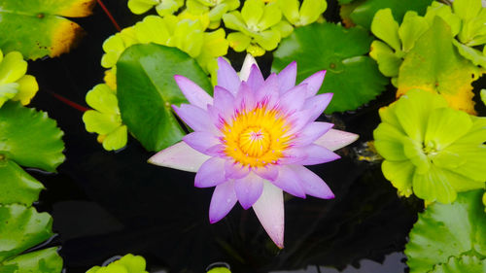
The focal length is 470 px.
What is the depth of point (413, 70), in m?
0.302
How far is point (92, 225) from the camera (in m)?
0.293
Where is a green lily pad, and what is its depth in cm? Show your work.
Position in the image: (336, 62)
Edges: (289, 36), (382, 90)
Apparent size = √((382 - 289)² + (90 - 36)²) = 108 px
Real size ≈ 7.4 cm
Depth = focal length × real size / apparent size = 470 × 7.4 / 108 = 32.2 cm
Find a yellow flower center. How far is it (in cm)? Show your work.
Position in the image: (257, 137)
Edges: (225, 143), (288, 130)
Apparent size = √((288 - 225)² + (143 - 130)²) = 64 px
Real size ≈ 3.4 cm
Depth = focal length × real size / apparent size = 470 × 3.4 / 64 = 25.0 cm
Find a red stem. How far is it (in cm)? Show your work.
Position in the image: (70, 102)
Edges: (50, 92), (90, 109)
Apparent size = √((90 - 50)² + (109 - 92)²) = 43 px
Real size ≈ 3.0 cm
Depth = focal length × real size / apparent size = 470 × 3.0 / 43 = 32.8 cm
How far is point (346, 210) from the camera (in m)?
0.311
